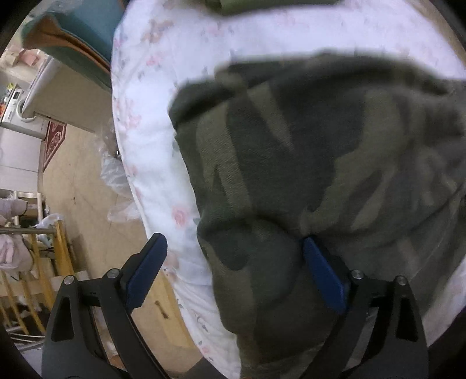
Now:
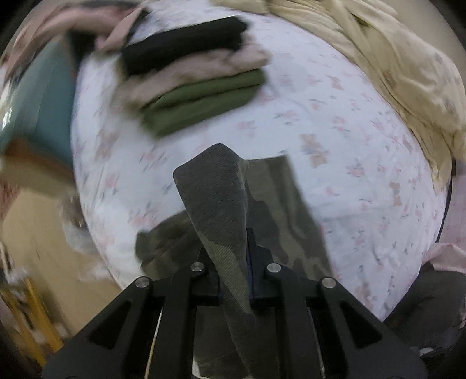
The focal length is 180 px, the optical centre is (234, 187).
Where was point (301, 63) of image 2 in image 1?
out of view
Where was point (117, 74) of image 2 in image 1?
out of view
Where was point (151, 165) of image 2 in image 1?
[214, 36]
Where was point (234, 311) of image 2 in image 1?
on the gripper
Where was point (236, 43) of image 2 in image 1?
out of view
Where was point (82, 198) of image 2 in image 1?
[113, 86]
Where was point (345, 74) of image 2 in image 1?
out of view
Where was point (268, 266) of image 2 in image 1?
on the gripper
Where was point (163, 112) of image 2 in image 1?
out of view
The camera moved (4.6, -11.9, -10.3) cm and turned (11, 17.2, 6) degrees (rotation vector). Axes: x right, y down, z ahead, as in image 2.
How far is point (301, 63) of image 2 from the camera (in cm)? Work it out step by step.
Match in image 1: out of view, so can't triangulate
Estimated depth ≈ 39.3 cm
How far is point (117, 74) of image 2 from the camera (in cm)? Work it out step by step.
Match in image 1: out of view, so can't triangulate
Estimated depth ≈ 25.4 cm
